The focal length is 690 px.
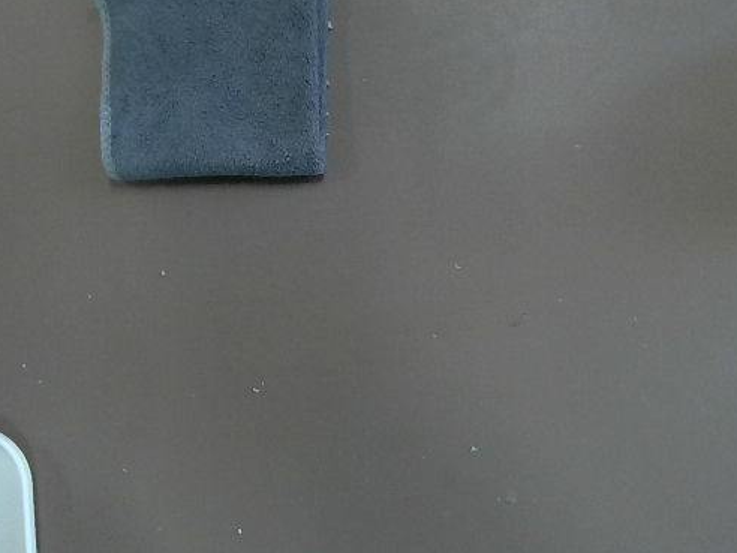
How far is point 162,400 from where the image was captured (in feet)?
1.284

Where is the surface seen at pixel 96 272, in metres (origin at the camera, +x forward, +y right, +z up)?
(0.400, -0.154, 0.003)

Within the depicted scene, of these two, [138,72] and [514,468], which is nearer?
[514,468]

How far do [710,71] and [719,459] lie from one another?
8.14 inches

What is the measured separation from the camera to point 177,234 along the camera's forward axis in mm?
396

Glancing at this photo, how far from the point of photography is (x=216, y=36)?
1.274ft

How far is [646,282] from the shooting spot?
1.193 feet

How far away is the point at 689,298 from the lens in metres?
0.360

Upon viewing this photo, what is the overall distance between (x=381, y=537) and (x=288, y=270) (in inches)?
6.03

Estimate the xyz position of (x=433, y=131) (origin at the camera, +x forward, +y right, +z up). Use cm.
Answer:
(38.2, 3.6, 8.0)

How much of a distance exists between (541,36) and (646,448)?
0.229 meters

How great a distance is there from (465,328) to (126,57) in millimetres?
241

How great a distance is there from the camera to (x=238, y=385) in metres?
0.387

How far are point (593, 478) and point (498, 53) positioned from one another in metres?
0.236

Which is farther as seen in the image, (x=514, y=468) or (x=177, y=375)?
(x=177, y=375)

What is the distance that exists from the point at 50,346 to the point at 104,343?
3.2 centimetres

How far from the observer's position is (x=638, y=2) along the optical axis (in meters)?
0.372

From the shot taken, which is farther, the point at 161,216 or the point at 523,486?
the point at 161,216

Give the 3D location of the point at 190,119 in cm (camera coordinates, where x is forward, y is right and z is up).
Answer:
(38.6, -9.7, 8.7)

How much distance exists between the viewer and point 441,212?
14.91 inches

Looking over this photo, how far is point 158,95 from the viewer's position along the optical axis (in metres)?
0.391
